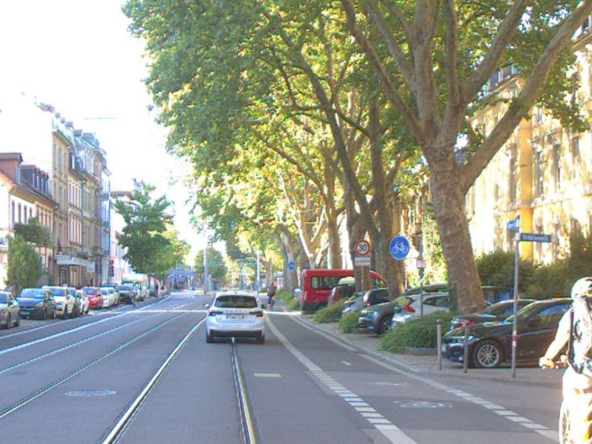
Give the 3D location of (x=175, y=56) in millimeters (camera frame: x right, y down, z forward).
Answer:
(-3787, -4969, 37645)

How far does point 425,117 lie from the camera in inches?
1272

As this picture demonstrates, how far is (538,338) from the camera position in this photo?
25702 mm

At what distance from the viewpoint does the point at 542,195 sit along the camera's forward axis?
64.2 m

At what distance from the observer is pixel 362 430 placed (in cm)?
1324

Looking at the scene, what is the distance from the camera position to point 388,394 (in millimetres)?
17807

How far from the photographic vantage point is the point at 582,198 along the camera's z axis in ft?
189

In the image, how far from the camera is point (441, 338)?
30.6 m

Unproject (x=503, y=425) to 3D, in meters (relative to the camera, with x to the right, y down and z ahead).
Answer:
(2.44, 2.29, 14.03)

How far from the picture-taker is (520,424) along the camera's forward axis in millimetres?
14206

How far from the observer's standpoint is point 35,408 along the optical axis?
15.5 m

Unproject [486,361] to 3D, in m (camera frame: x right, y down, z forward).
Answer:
(4.07, 2.86, 25.55)
